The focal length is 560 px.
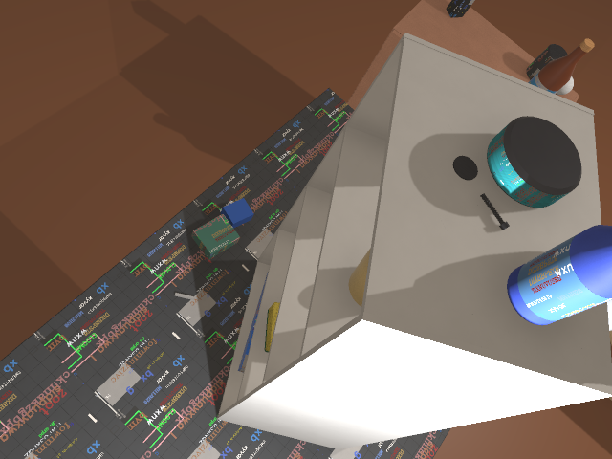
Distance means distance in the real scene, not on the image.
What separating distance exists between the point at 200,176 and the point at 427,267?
1823 millimetres

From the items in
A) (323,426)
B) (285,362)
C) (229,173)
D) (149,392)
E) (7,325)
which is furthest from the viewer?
(7,325)

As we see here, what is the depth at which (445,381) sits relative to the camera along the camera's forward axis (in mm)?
528

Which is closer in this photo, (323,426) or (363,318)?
(363,318)

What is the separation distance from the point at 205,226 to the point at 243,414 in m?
0.378

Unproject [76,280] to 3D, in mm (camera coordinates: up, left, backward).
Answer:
(-172, 775, -1891)

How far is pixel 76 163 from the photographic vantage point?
6.767 feet

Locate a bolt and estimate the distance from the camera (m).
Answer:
[494,212], 0.509 m

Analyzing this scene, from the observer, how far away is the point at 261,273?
1.122 m

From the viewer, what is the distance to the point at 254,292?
1.101 meters

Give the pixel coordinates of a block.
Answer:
(237, 212)

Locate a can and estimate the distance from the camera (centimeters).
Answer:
[534, 162], 50.8 centimeters

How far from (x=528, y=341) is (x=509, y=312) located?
0.028m

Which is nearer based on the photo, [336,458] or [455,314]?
[455,314]

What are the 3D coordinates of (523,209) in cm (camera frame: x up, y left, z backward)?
(1.8, -20.5, -52.8)

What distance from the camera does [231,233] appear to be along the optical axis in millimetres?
1113

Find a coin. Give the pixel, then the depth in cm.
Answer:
(465, 167), 52.4 cm

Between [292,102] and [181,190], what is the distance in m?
0.681

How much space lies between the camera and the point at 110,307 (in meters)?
1.011

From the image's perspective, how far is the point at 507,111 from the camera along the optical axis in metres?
0.578

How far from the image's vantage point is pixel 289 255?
0.976 metres
